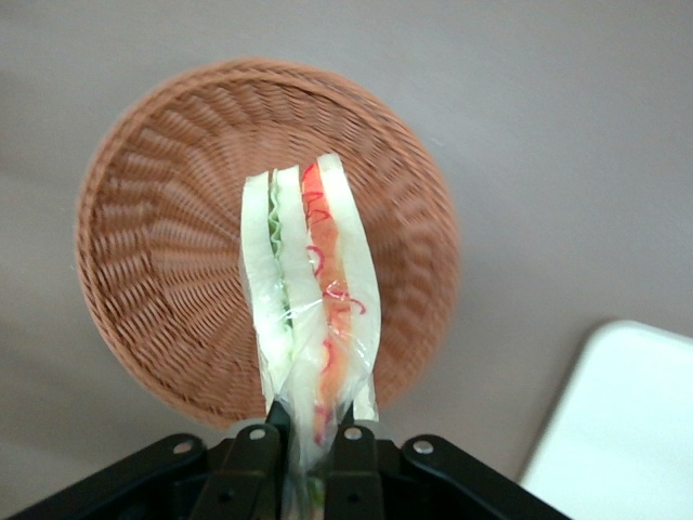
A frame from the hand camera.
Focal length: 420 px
<question>The reddish-brown wicker basket at [162, 248] or the sandwich at [312, 294]: which one is farther away from the camera?</question>
<answer>the reddish-brown wicker basket</answer>
<question>Does point [86, 363] appear deeper in the image than point [144, 493]? Answer yes or no.</question>
<answer>yes</answer>
<question>Which has the larger depth value, the cream tray at [623, 434] or point [311, 128]?</question>
<answer>the cream tray at [623, 434]</answer>
<question>Of point [43, 428] and point [153, 165], which one is farther from the camera?</question>
<answer>point [43, 428]</answer>
<question>I need to know: is point [38, 447] over 0.2 m from the camera? Answer yes or no.</question>
<answer>yes</answer>
<question>Is point [99, 365] in excess of 0.2 m from the lens? Answer yes or no.</question>
<answer>yes</answer>
